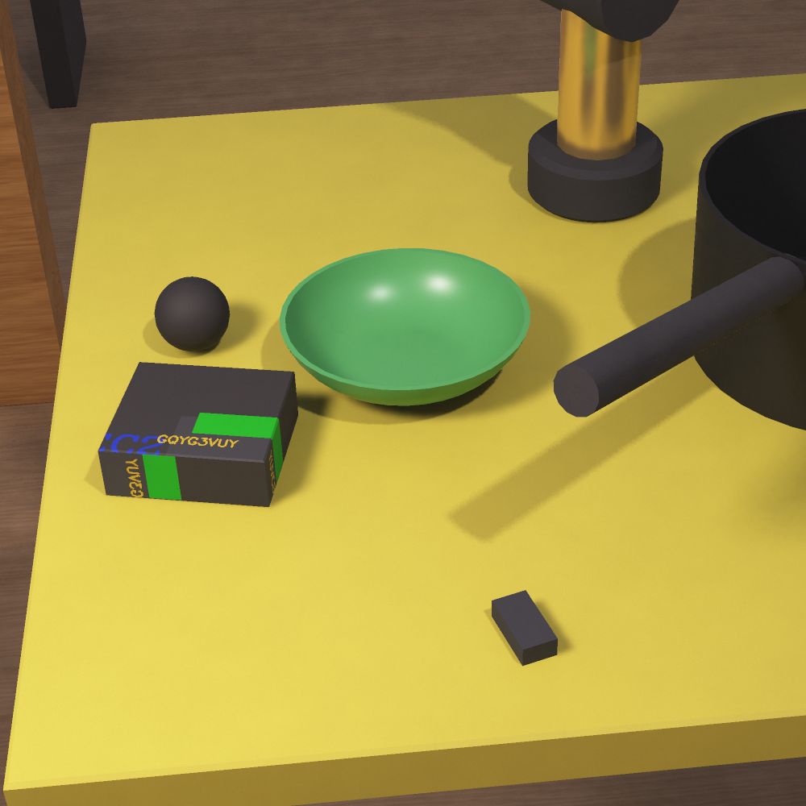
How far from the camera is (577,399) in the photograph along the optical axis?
0.623m

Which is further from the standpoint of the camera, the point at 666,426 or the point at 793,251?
the point at 793,251

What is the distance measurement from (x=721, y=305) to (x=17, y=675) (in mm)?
1431

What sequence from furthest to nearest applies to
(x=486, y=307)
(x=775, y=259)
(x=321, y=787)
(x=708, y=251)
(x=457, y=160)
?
(x=457, y=160) > (x=486, y=307) > (x=708, y=251) > (x=775, y=259) > (x=321, y=787)

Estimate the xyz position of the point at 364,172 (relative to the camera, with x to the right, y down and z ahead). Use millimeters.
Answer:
(-24, -145, 1000)

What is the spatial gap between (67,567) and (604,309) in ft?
1.080

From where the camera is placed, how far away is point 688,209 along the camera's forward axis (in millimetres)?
952

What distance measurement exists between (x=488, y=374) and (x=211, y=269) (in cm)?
21.4

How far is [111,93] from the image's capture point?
10.403 ft

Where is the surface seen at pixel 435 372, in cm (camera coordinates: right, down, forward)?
(1.7, -1.6, 82.2)

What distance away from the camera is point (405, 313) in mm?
862

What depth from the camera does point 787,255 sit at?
734 millimetres

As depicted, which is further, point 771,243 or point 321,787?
point 771,243

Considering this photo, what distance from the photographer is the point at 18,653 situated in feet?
6.410

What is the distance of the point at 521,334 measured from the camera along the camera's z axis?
2.619 feet

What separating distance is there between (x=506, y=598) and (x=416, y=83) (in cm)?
258.8

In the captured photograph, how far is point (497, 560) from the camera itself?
714 millimetres
